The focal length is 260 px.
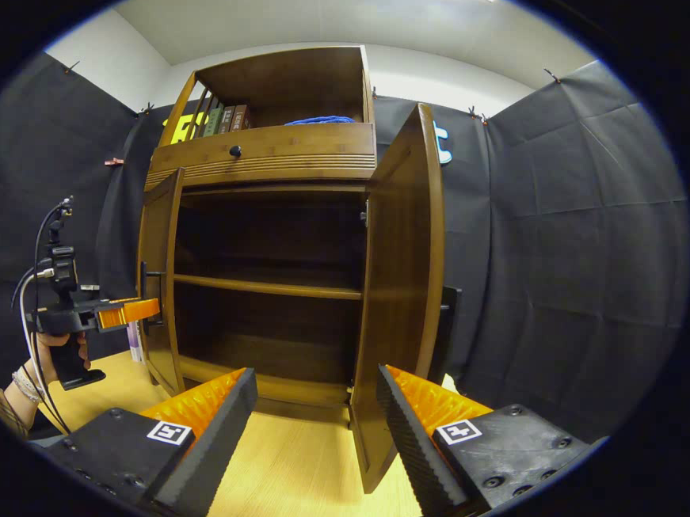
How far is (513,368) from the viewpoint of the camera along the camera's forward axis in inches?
30.15

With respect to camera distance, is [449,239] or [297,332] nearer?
[297,332]

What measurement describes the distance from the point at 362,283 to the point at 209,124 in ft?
2.73

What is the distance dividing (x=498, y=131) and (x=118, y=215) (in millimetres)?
1902

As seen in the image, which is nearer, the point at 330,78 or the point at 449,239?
the point at 330,78

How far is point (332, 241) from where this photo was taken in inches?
32.72

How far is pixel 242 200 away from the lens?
22.96 inches

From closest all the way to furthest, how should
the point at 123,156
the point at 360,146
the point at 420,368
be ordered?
the point at 420,368 → the point at 360,146 → the point at 123,156

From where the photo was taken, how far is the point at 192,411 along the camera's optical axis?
0.248 feet

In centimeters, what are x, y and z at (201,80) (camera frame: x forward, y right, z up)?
(57.6, -48.4, 73.5)

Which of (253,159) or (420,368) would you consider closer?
(420,368)

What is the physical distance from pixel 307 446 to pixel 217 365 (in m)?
0.36

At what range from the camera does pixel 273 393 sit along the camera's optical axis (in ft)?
1.60

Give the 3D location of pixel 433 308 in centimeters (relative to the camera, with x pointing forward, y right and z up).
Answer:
(17.0, 6.4, -4.0)

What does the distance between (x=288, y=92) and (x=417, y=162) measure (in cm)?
86.4

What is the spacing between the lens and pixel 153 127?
2.766 feet

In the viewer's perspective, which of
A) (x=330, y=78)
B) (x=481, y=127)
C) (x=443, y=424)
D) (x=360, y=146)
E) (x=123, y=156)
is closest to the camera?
(x=443, y=424)

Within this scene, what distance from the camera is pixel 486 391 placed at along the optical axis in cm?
86.6

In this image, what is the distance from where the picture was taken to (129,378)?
1.530ft

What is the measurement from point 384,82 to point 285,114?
709 millimetres

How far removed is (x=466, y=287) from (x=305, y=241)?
2.456 ft

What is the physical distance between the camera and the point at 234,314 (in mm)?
844

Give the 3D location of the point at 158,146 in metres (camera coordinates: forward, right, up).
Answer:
(0.474, -0.483, 0.344)
